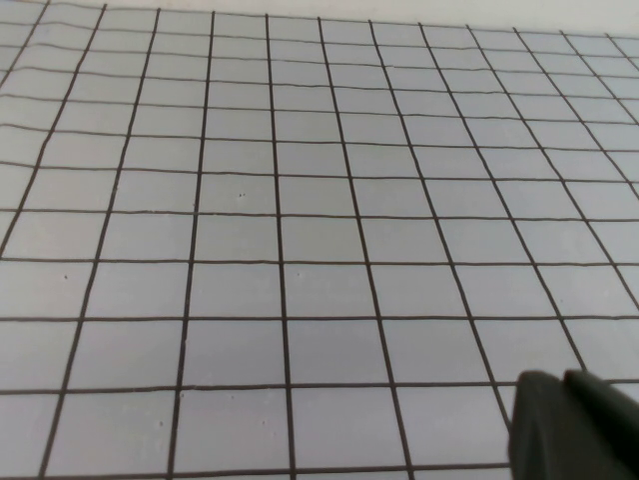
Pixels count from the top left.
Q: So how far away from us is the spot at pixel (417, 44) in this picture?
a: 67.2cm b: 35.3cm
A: a: 67.2cm
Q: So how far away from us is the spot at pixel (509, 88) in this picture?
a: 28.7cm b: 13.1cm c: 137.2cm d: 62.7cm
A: d: 62.7cm
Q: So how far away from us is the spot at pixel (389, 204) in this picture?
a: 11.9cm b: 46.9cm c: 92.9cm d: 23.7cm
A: b: 46.9cm
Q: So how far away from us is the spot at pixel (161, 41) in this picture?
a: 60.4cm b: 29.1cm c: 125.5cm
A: a: 60.4cm
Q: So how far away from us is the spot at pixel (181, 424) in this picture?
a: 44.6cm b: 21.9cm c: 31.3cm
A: c: 31.3cm
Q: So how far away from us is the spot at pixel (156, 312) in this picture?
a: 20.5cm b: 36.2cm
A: b: 36.2cm
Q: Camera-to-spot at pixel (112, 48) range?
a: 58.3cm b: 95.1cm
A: a: 58.3cm
